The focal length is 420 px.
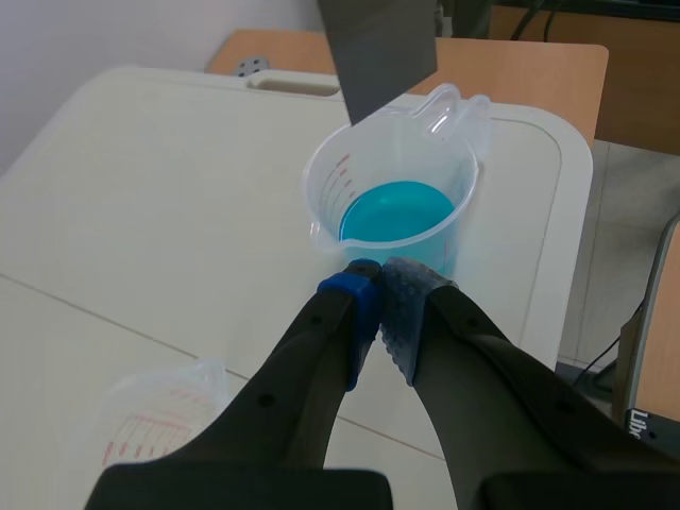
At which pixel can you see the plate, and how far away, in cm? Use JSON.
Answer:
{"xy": [377, 48], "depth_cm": 16.3}

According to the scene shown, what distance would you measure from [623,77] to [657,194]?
0.58m

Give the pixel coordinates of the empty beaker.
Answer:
(160,426)

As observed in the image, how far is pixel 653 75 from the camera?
0.80 metres

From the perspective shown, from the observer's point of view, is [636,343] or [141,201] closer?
[141,201]

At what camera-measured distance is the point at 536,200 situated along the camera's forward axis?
290 mm

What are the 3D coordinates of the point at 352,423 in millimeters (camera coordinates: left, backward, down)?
(-6, -249, 96)

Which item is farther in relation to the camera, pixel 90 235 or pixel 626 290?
pixel 626 290

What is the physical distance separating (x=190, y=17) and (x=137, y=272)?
2.081 ft

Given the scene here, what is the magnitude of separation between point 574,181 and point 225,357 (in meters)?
0.27

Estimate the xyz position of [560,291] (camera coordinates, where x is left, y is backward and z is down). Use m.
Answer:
(-0.135, -0.258, 0.017)

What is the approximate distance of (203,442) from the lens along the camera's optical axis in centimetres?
6.1

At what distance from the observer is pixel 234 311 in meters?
0.30

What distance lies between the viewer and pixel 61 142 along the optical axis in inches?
17.64

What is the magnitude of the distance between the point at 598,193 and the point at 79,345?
142.6cm

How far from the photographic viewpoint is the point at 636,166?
51.14 inches

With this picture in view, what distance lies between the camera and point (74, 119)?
462mm

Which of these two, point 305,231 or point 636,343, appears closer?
point 305,231

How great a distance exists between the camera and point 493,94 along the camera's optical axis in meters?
0.65
